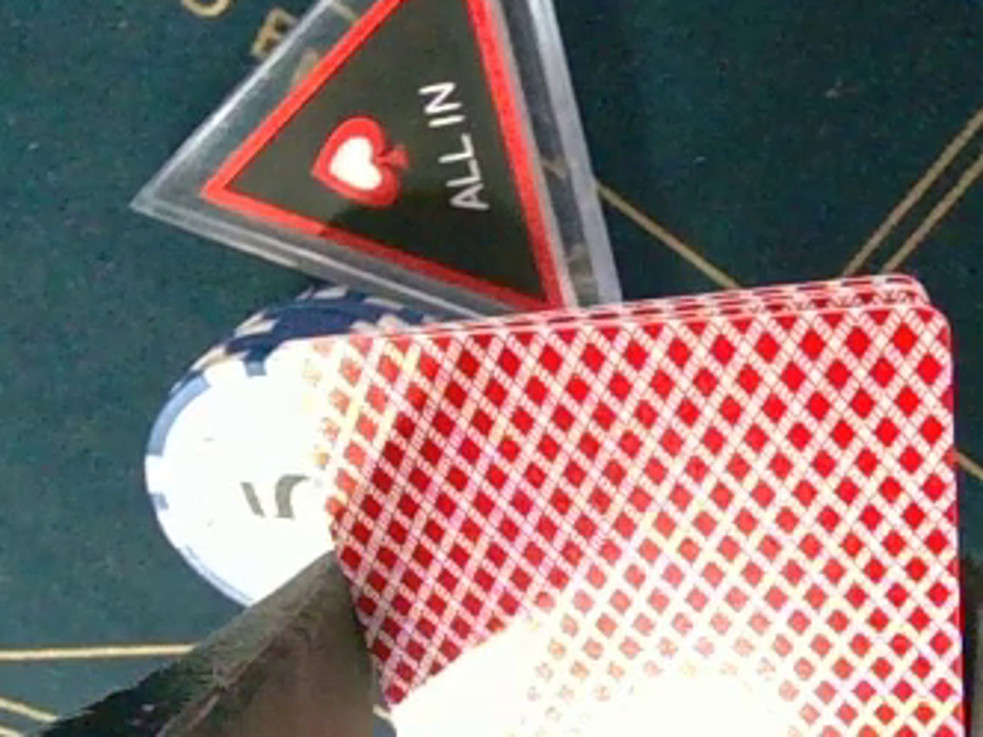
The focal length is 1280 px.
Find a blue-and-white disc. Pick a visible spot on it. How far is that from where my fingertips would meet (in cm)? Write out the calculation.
Where the fingertips would meet: at (661, 573), depth ≈ 14.9 cm
Blue-and-white disc: at (232, 483), depth ≈ 16.6 cm
Ahead = object depth - fingertip depth = 16.6 - 14.9 = 1.7 cm
Right of the fingertips ≈ -5.6 cm
Down from the fingertips ≈ -0.9 cm
Straight-line distance = √(ahead² + right² + down²) = √(1.7² + (-5.6)² + (-0.9)²) = 5.9 cm
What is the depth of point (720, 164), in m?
0.171
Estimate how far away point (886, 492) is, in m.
0.118
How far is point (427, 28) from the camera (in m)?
0.158
